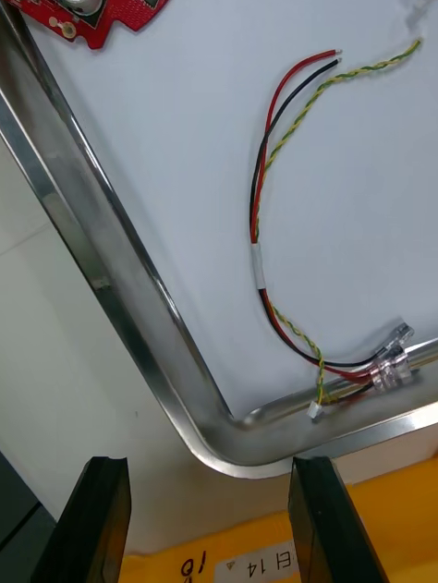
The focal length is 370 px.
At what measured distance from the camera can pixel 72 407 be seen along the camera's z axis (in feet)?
0.74

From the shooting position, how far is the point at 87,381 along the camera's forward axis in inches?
8.58

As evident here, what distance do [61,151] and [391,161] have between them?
0.498 feet

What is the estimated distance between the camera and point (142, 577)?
0.24 meters

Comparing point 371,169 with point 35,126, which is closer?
point 35,126

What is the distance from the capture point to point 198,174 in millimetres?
177

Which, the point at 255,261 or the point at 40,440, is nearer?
the point at 255,261

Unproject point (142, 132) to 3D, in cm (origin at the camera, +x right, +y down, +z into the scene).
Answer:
(-3.6, -7.6, 17.2)

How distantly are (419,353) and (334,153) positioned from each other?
11.5 centimetres

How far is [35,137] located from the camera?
15.1 centimetres

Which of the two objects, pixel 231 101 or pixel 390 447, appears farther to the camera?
pixel 390 447

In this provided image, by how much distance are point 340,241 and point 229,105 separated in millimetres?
84

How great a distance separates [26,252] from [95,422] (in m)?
0.11

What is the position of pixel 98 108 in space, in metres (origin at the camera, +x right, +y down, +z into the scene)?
(-0.057, -0.086, 0.170)

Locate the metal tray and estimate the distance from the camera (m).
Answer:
(89,255), 0.161 m

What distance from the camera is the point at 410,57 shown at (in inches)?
6.25

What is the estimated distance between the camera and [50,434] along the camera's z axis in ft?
0.76

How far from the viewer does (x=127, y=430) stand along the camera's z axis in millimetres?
227
